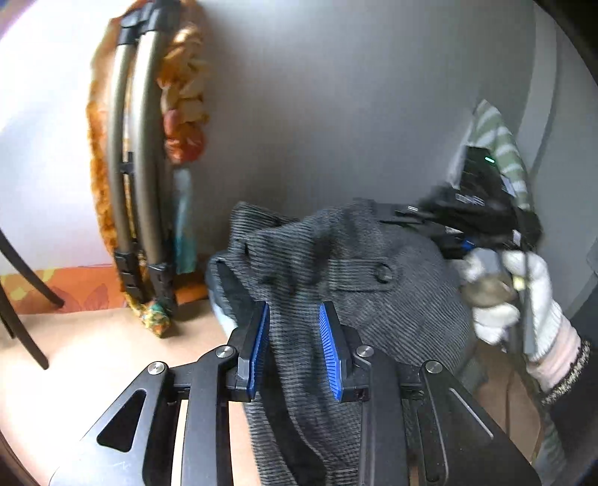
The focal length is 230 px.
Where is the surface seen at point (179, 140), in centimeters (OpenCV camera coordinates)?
(-9.9, -8.8, 15.8)

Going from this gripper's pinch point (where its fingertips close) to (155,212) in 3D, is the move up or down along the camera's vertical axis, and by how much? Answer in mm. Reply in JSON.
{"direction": "up", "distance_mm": 63}

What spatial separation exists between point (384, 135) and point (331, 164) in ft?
0.333

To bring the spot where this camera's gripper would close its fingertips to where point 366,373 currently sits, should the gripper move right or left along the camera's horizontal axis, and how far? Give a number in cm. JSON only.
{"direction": "right", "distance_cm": 2.3}

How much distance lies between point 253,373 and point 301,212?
278 millimetres

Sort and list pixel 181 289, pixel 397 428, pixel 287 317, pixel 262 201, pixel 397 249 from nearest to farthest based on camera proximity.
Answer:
1. pixel 397 428
2. pixel 287 317
3. pixel 397 249
4. pixel 181 289
5. pixel 262 201

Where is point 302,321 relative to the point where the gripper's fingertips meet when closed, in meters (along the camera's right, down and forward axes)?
(0.003, 0.020, 0.031)

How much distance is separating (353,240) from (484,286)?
13.3 centimetres

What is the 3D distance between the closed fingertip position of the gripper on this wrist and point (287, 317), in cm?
3.2

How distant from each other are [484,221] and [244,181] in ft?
0.839

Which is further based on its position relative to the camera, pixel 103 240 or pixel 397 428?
pixel 103 240

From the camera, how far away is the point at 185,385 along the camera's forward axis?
0.059 metres

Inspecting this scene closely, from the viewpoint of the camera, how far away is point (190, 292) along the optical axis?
24.5cm

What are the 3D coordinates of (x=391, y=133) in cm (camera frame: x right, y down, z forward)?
(14.3, -17.6, 30.4)

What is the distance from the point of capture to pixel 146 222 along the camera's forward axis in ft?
0.519

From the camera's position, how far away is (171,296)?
0.193m

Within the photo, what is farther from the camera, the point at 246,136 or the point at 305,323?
the point at 246,136

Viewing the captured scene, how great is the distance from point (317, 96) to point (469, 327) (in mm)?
290

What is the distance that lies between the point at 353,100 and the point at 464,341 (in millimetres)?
296

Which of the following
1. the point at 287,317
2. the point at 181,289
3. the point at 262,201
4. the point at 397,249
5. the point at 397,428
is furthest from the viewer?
the point at 262,201

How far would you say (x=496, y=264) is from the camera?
5.80 inches

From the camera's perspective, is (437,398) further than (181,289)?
No

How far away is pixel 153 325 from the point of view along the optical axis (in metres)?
0.185

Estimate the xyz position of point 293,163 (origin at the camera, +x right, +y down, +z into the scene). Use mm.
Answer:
(-6, -105, 274)

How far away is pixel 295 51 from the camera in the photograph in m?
0.180

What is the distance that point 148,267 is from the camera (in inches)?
6.86

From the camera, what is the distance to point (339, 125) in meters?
0.264
